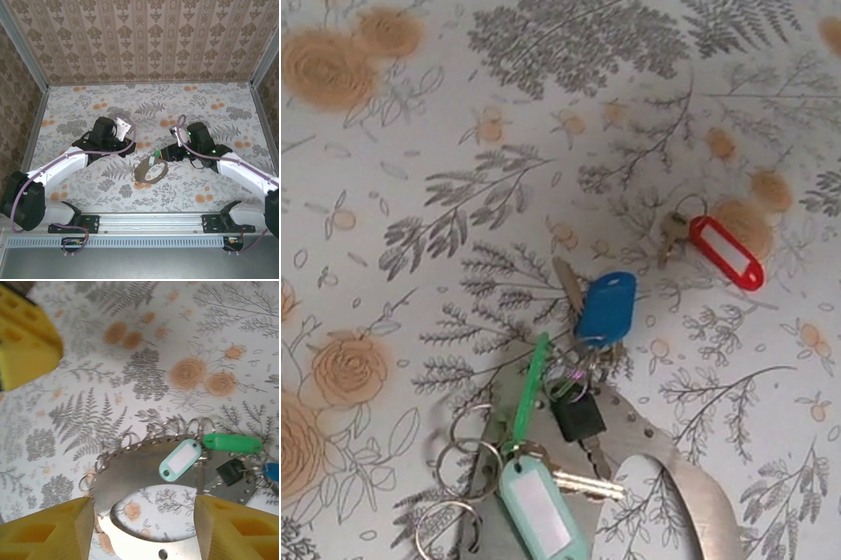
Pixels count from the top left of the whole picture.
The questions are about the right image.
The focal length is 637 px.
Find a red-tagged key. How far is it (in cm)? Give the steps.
Pixel: (724, 249)
Endpoints: (692, 219), (760, 287)
Apparent span = √((760 - 692)² + (287 - 219)²) = 96 px
Physical span ≈ 4.9 cm
Depth = focal length × physical span / apparent span = 637 × 4.9 / 96 = 32.5 cm
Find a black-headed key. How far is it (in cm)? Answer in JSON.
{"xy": [577, 415], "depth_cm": 25.8}
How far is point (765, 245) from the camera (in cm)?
33.7
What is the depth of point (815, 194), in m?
0.367
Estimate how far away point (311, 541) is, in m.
0.212
